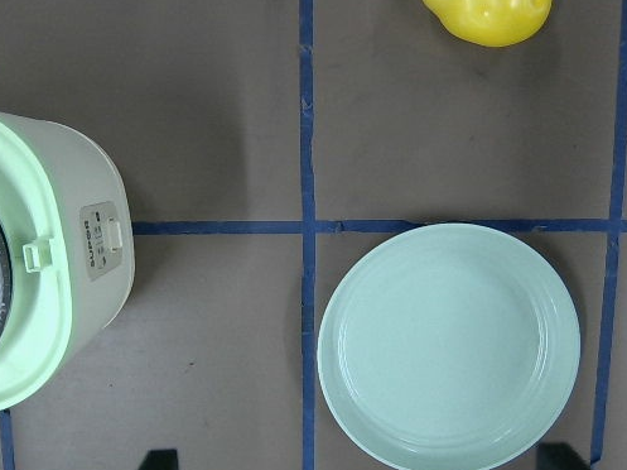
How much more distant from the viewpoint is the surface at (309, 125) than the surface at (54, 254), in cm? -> roughly 14.8 cm
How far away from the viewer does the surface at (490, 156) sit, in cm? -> roughly 44.9 cm
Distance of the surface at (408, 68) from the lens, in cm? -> roughly 44.0 cm
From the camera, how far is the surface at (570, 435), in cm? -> roughly 47.9 cm
